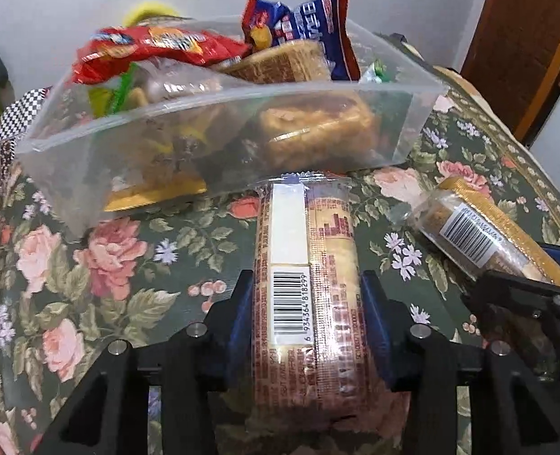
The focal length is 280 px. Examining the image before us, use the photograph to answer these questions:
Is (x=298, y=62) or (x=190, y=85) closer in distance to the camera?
(x=190, y=85)

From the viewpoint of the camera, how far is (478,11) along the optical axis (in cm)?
113.0

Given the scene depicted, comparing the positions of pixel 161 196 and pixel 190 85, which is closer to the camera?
pixel 190 85

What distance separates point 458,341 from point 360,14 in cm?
170.6

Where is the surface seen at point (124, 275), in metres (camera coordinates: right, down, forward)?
(-0.088, 0.028, 0.138)

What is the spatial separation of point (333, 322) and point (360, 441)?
6.3 cm

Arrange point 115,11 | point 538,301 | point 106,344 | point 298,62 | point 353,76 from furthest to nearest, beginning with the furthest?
point 115,11 > point 353,76 > point 298,62 > point 106,344 > point 538,301

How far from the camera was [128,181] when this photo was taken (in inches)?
5.34

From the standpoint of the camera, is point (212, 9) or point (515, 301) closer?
point (515, 301)

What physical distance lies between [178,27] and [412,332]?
0.271 m

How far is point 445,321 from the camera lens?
0.124 metres

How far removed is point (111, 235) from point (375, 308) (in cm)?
15.3

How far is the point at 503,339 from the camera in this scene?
0.383 ft

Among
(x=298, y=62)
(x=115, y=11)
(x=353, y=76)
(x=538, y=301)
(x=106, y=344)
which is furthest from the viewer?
(x=115, y=11)

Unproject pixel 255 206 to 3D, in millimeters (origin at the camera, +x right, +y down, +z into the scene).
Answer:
(-14, -12, 165)

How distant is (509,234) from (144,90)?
193mm

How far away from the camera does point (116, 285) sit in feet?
0.444

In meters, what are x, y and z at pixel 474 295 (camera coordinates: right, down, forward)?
(0.100, 0.038, 0.116)

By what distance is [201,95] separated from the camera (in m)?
0.110

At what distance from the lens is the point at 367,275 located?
0.111 m

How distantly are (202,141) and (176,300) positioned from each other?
8.0 cm

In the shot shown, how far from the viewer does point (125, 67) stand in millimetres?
120

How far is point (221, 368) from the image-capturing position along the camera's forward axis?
0.235 feet
